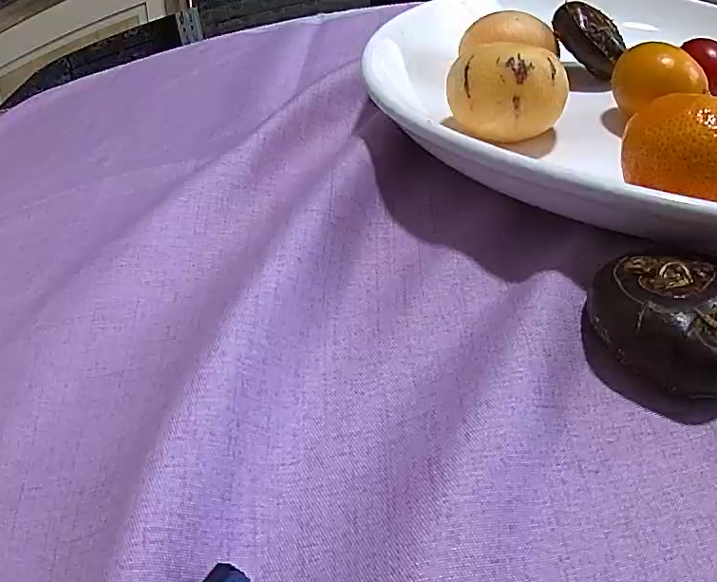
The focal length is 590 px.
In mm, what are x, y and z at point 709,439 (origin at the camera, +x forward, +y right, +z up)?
(115, 81, -33)

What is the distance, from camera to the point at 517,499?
0.115 metres

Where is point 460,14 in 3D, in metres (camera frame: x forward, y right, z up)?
(0.286, 0.046, 0.150)

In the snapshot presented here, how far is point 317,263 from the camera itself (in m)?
0.184

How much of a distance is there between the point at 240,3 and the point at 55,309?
1258mm

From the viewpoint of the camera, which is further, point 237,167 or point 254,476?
point 237,167

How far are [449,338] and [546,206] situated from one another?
5.0 cm

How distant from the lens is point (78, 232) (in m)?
0.240

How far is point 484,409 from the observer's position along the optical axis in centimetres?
13.4

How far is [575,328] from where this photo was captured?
147 mm

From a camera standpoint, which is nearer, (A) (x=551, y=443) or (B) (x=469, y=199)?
(A) (x=551, y=443)

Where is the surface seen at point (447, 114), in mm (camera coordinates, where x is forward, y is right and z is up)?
(229, 33, 72)

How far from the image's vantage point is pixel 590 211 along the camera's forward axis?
151 mm

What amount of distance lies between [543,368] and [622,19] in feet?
0.870

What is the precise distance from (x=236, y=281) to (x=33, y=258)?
0.121 metres

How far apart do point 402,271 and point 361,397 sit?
0.047 meters

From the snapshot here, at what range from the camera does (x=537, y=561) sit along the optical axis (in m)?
0.104

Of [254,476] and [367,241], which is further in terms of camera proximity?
[367,241]

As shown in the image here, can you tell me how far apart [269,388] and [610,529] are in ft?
0.297

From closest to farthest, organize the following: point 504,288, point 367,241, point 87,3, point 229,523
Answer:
point 229,523
point 504,288
point 367,241
point 87,3

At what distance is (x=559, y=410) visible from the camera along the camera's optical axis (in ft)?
0.426

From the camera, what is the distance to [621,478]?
0.372 feet

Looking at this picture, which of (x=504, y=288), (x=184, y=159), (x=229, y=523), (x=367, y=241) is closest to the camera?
(x=229, y=523)
